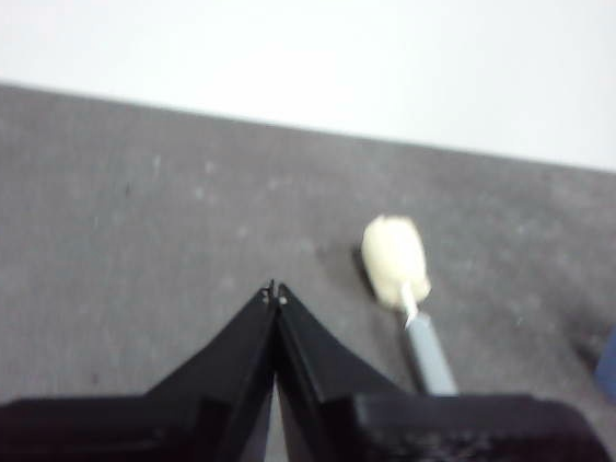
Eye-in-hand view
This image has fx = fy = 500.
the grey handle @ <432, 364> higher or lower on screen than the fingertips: lower
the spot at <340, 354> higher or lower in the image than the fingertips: lower
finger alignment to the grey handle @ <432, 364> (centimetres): 11.6 to the right / 16.8 down
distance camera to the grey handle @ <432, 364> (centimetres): 36.5
